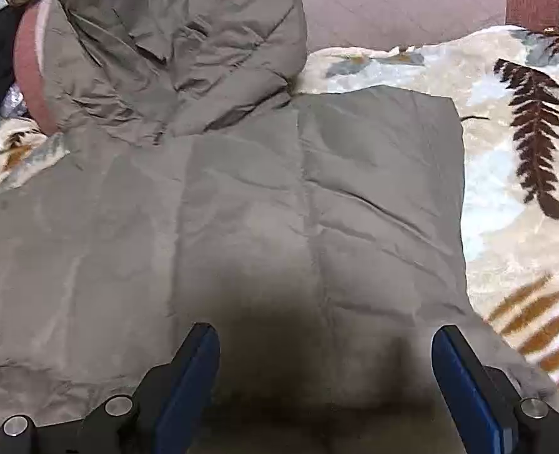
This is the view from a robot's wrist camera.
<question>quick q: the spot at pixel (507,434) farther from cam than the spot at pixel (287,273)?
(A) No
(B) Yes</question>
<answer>(A)</answer>
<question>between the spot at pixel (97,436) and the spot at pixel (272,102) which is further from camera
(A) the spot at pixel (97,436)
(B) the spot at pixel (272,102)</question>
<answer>(B)</answer>
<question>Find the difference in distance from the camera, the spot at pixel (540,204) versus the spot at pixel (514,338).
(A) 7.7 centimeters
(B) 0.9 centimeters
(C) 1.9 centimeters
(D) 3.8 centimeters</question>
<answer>(D)</answer>
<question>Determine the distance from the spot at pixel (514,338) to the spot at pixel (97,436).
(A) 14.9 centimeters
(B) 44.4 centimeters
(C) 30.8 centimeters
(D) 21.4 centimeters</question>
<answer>(D)</answer>
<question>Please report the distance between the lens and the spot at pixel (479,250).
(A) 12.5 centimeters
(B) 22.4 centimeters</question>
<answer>(B)</answer>
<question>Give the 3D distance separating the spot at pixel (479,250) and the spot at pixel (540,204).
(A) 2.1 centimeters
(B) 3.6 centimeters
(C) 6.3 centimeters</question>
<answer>(C)</answer>
